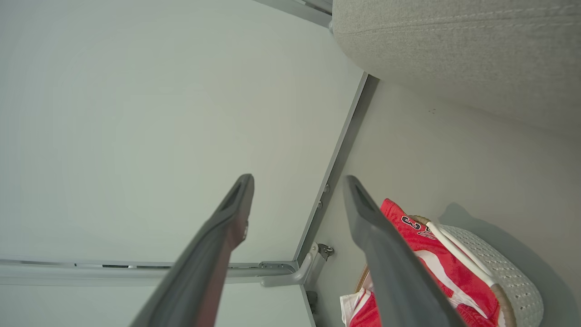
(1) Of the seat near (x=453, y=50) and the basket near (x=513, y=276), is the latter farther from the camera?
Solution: yes
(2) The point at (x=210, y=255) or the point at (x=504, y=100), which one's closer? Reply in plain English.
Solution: That would be the point at (x=210, y=255).
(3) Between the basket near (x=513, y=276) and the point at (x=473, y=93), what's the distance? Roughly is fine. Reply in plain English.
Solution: Looks like 258 mm.
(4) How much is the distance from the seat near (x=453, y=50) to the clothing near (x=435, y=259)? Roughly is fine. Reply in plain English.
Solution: Close to 338 mm.
